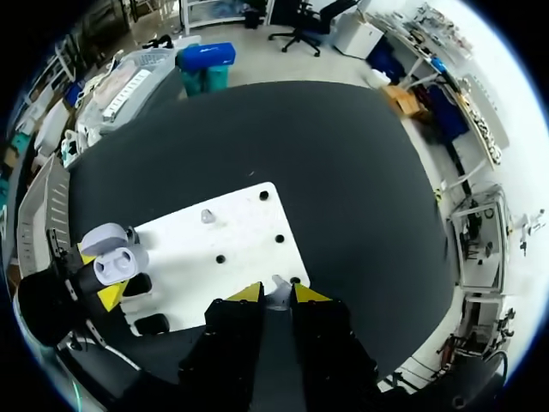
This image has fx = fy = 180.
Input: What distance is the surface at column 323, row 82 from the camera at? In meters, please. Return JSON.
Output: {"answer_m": 0.33}
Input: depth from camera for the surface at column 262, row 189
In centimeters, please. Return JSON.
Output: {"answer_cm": 25}
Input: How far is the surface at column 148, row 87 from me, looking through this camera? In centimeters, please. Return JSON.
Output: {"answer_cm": 35}
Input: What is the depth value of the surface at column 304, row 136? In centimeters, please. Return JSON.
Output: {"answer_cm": 29}
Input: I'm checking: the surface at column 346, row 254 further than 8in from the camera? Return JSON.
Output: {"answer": true}
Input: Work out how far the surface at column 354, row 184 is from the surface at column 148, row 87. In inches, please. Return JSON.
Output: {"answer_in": 25}
